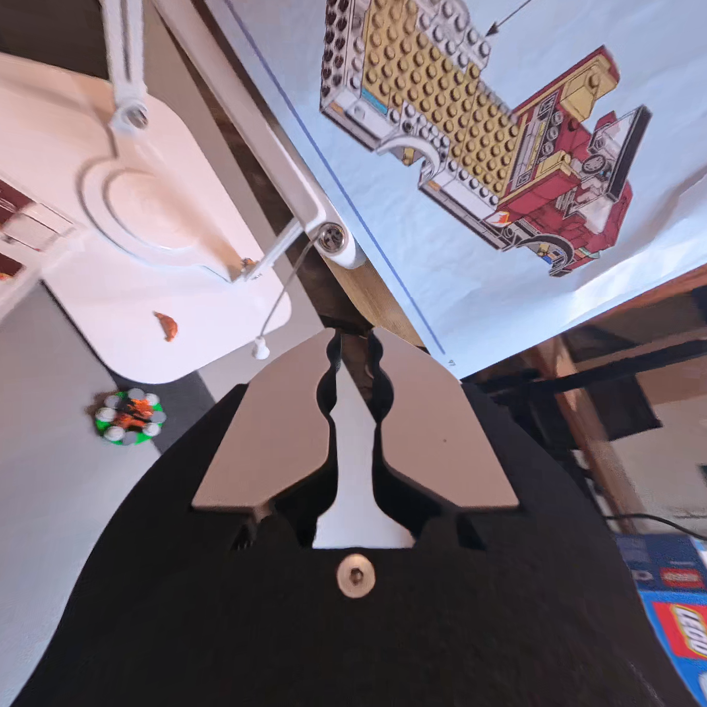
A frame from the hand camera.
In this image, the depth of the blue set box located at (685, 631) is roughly 19.5cm.
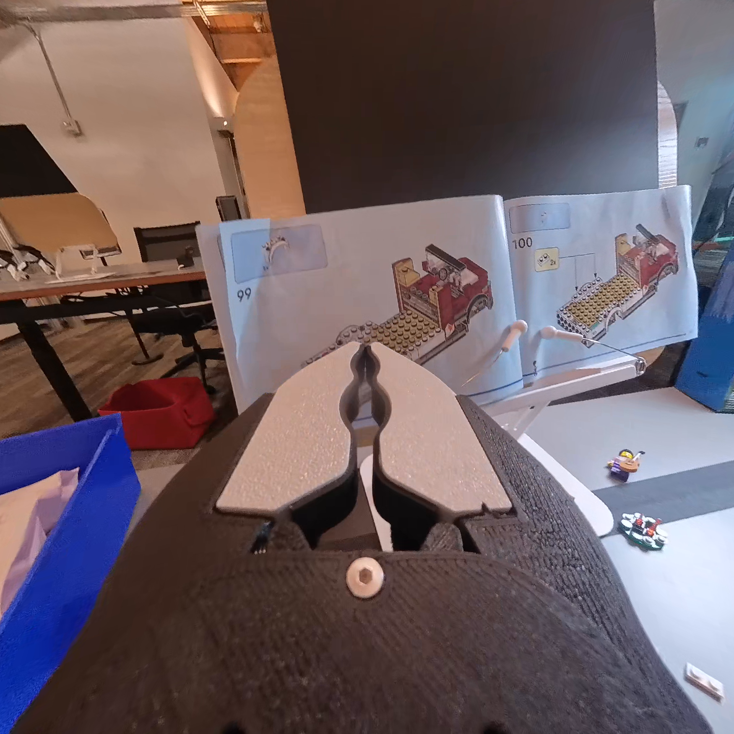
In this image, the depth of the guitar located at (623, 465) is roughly 33.7cm.
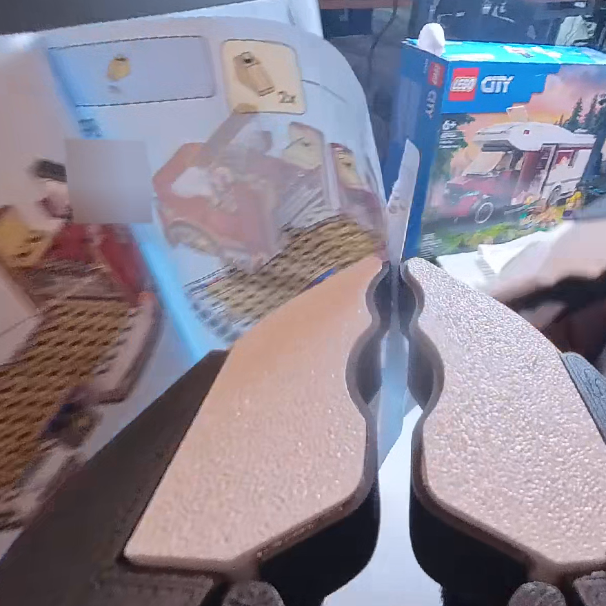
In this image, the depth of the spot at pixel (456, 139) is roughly 53.7cm.
